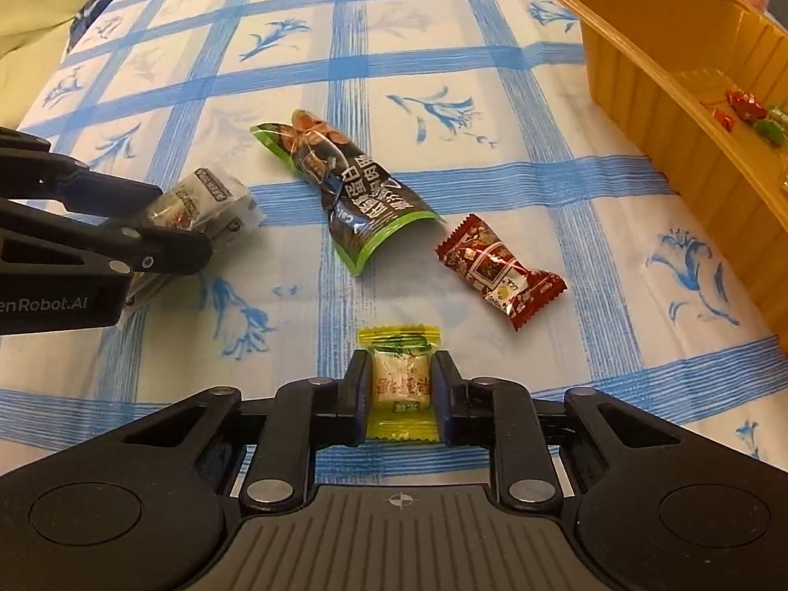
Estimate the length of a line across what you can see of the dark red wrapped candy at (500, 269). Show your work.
Real size: about 5.0 cm
Edge pixels: (456, 228), (543, 308)
Apparent size = sqrt((543 - 456)^2 + (308 - 228)^2) = 118 px
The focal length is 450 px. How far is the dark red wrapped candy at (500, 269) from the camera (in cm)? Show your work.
Distance from the camera = focal length * real size / apparent size = 450 * 5.0 / 118 = 19.1 cm
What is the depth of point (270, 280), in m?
0.198
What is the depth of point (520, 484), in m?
0.059
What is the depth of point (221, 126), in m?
0.259
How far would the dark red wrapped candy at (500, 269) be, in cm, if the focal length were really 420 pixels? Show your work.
Distance from the camera = focal length * real size / apparent size = 420 * 5.0 / 118 = 17.8 cm
